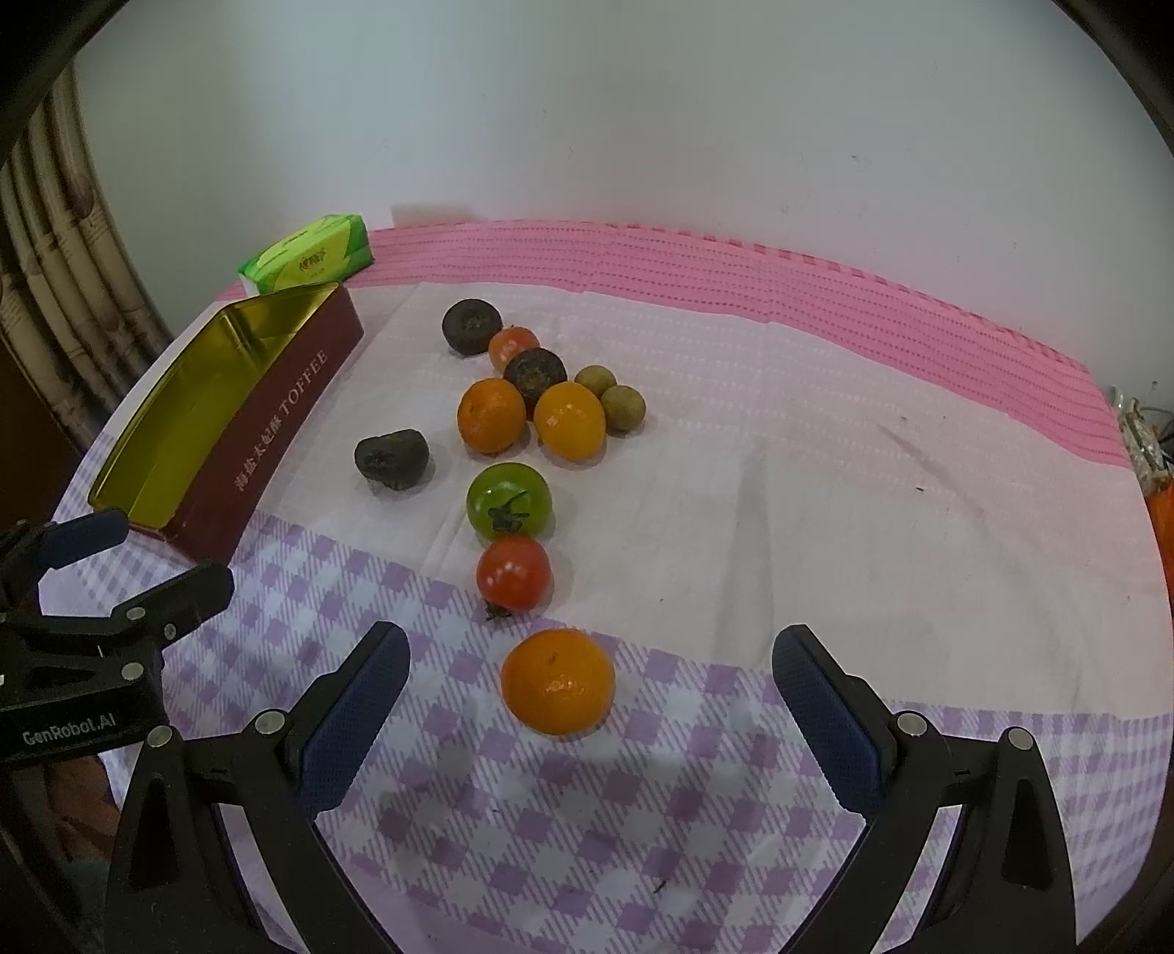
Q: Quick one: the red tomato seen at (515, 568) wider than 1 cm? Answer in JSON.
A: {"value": true}
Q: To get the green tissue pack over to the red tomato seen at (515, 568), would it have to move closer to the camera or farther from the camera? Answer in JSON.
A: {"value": "closer"}
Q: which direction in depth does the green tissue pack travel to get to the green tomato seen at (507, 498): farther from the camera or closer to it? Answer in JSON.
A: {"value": "closer"}
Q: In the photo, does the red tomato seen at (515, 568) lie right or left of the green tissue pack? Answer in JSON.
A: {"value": "right"}
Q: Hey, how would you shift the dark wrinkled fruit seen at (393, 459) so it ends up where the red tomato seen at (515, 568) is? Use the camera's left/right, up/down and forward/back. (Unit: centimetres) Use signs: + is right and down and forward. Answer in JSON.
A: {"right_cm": 6.8, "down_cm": 4.6, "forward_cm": -3.5}
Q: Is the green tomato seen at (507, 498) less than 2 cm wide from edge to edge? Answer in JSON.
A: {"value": false}
